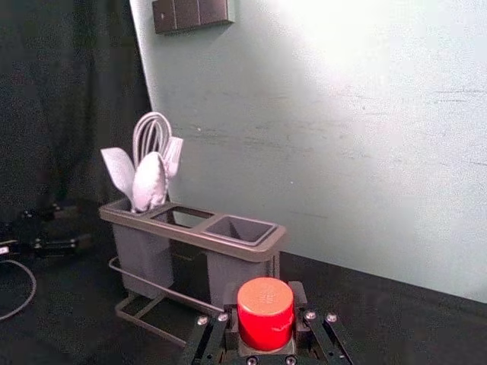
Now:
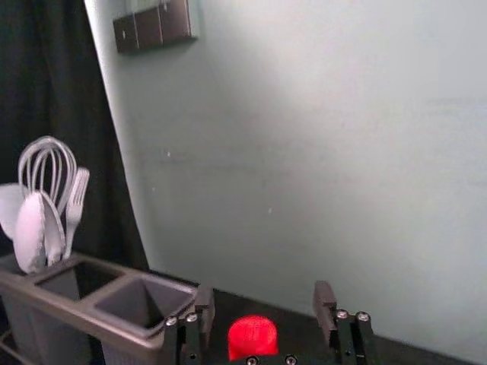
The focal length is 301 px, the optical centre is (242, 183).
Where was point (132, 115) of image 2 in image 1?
[164, 91]
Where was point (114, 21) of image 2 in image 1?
[153, 3]
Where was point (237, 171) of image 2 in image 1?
[262, 146]
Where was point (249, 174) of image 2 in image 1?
[274, 149]
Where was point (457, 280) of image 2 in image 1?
[453, 246]
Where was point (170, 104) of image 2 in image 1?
[202, 82]
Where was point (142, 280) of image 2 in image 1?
[230, 218]
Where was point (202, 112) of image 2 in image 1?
[232, 91]
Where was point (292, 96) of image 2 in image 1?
[318, 80]
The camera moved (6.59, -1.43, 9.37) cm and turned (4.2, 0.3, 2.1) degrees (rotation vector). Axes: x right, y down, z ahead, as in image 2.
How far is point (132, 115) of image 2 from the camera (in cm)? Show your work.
Match in image 1: (164, 91)
Lens distortion: small
Corrected for the turn = (164, 91) rotated by (-4.2, -0.3, -2.1) degrees = (161, 117)
Parallax in x = 161 - 132 = 29 px
Pixels from centre = 161 - 242 = -81 px
Depth = (focal length · move right - pixels from centre · move ahead) / parallax = (301 · 6.59 - (-81) · 9.37) / 29 = (1983.59 - (-758.97)) / 29 = 2742.56 / 29 = 94.6 cm
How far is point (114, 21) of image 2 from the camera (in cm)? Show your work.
Match in image 1: (153, 3)
Lens distortion: small
Corrected for the turn = (153, 3) rotated by (-4.2, -0.3, -2.1) degrees = (149, 35)
Parallax in x = 149 - 114 = 35 px
Pixels from centre = 149 - 242 = -93 px
Depth = (focal length · move right - pixels from centre · move ahead) / parallax = (301 · 6.59 - (-93) · 9.37) / 35 = (1983.59 - (-871.41)) / 35 = 2855 / 35 = 81.6 cm
